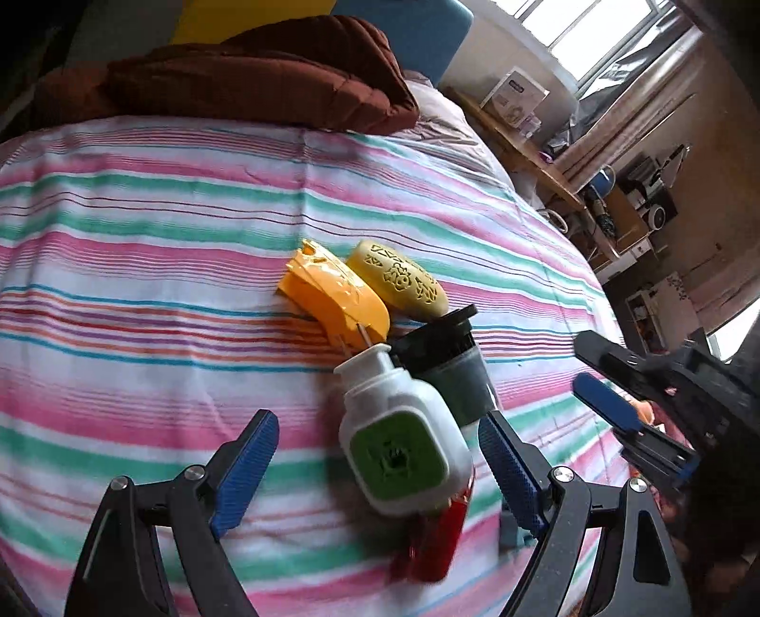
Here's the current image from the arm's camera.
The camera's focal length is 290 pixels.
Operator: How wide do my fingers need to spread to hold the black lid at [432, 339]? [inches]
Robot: Around 0.8 in across.
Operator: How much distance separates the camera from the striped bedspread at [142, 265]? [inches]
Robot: Depth: 4.8 in.
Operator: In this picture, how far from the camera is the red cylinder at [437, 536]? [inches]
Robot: Around 4.5 in.
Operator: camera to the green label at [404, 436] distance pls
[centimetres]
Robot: Its depth is about 11.2 cm.
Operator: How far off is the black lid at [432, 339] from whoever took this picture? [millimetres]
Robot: I'd estimate 141 mm.
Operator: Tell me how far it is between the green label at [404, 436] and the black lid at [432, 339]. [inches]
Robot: About 2.0 in apart.
